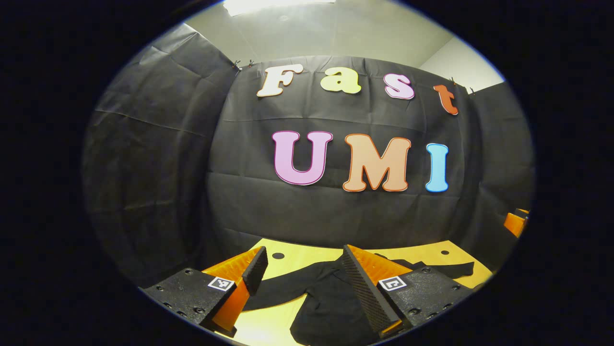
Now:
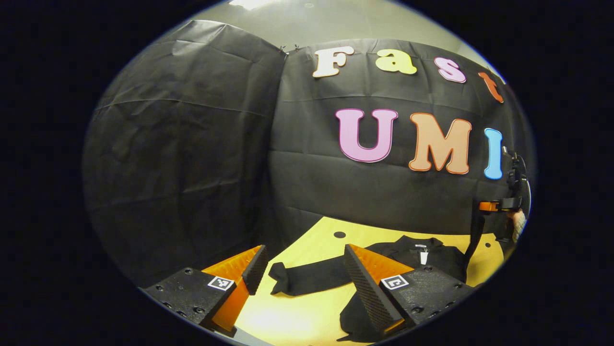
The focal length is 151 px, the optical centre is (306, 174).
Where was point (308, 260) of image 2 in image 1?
hidden
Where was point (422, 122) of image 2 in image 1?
[357, 143]
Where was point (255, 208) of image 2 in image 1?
[195, 230]
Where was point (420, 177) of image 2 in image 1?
[356, 196]
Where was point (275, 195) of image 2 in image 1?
[213, 217]
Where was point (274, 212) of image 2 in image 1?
[214, 234]
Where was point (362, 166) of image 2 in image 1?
[297, 188]
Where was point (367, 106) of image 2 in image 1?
[303, 129]
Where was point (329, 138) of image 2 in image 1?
[265, 161]
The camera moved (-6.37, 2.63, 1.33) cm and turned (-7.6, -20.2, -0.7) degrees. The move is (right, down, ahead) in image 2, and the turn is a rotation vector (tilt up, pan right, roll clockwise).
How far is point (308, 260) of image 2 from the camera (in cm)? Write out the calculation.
Same point in image 1: hidden, so can't triangulate
Estimated depth: about 41.1 cm
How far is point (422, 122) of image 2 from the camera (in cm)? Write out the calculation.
Same point in image 1: (357, 143)
Lens distortion: too large to triangulate
Estimated depth: about 50.5 cm
